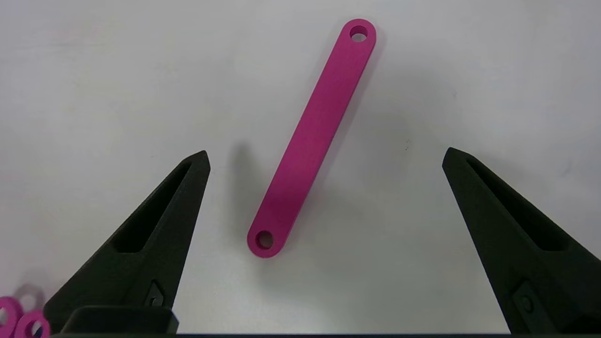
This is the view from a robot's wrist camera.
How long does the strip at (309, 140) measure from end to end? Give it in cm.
13.0

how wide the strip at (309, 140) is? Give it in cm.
1.9

